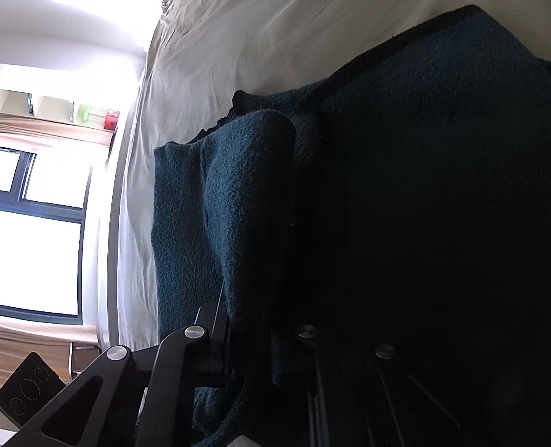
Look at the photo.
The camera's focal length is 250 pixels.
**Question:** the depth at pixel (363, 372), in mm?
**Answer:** about 66 millimeters

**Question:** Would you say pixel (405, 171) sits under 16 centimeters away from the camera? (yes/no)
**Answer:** yes

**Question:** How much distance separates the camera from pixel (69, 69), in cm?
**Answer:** about 115.1 centimeters

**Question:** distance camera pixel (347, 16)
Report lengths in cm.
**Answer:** about 11.5 centimeters

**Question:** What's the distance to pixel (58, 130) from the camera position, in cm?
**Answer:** about 164.4 centimeters

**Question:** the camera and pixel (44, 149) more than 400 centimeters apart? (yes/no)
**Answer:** no

